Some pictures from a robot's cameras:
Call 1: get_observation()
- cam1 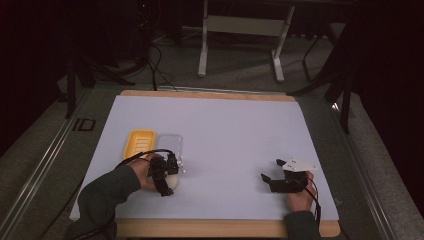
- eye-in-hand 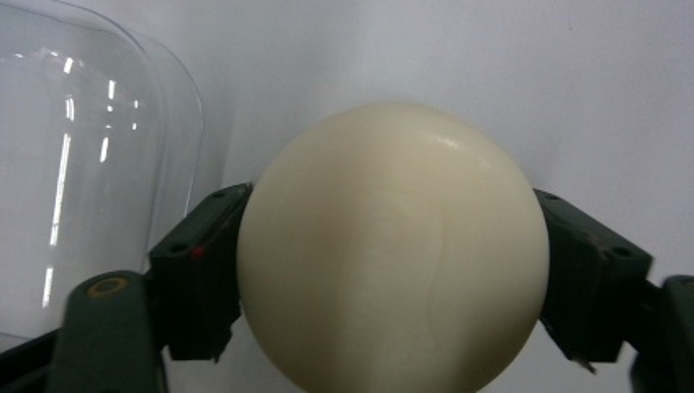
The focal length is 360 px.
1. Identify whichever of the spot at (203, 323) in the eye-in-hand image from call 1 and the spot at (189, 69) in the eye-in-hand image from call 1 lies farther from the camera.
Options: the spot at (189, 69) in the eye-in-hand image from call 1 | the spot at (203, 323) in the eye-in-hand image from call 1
the spot at (189, 69) in the eye-in-hand image from call 1
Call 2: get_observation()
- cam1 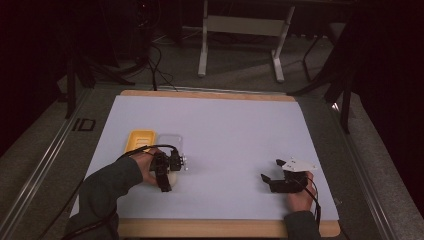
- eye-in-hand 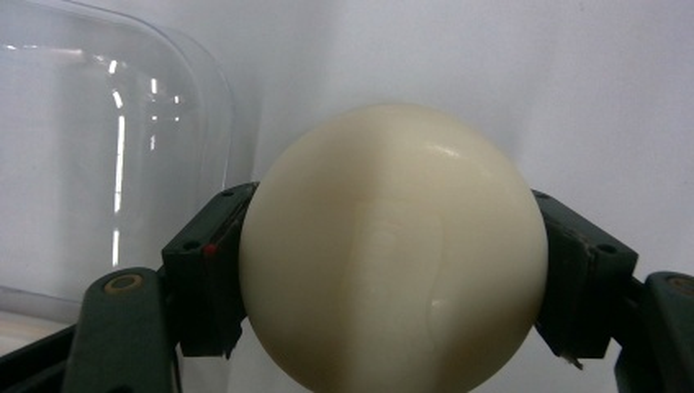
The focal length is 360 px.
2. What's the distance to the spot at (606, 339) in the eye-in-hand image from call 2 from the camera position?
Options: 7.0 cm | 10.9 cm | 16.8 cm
7.0 cm
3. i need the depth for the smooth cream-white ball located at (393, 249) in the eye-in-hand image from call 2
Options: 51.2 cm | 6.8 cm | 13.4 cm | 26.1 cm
6.8 cm
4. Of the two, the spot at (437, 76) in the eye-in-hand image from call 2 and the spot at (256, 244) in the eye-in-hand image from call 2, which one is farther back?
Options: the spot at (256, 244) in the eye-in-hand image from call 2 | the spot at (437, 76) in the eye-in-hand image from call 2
the spot at (437, 76) in the eye-in-hand image from call 2
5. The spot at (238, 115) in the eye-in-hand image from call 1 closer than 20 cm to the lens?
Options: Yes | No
Yes
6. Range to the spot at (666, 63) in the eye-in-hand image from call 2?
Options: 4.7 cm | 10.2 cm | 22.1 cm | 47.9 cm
10.2 cm
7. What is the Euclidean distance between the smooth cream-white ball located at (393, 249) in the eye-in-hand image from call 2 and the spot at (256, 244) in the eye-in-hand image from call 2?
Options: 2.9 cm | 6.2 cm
2.9 cm
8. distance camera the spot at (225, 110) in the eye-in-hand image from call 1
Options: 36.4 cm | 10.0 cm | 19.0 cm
10.0 cm
